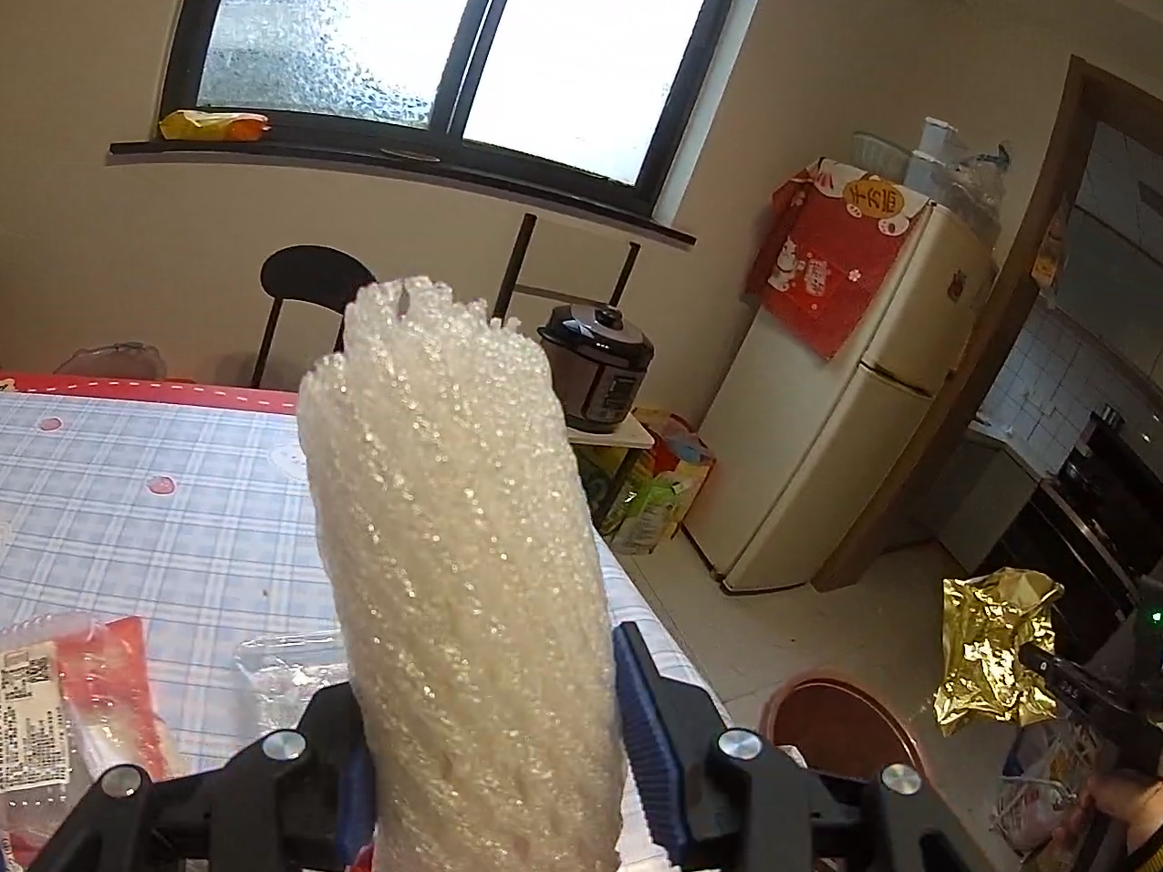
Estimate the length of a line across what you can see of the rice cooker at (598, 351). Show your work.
Real size ≈ 29.8 cm
Opposite edges: (586, 305), (619, 424)
Size in pixels = sqrt((619 - 586)^2 + (424 - 305)^2) = 123 px
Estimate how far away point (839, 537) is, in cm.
172.0
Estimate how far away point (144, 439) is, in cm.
46.7
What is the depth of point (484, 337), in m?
0.105
